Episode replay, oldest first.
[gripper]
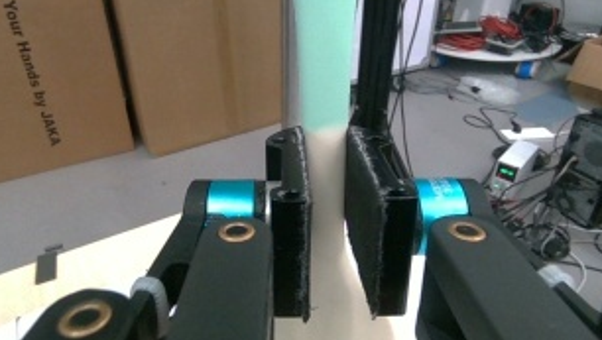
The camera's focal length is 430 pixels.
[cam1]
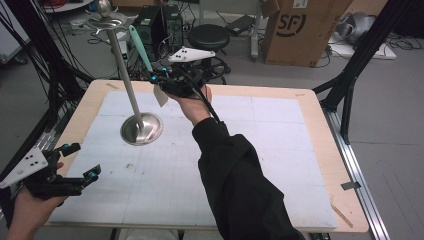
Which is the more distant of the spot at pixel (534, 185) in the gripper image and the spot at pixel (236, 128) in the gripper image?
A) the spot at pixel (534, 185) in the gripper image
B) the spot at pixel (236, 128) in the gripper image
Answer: B)
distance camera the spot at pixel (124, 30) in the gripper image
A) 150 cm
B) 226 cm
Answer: A)
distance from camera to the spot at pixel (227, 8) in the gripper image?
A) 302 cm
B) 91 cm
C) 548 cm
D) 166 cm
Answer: D)
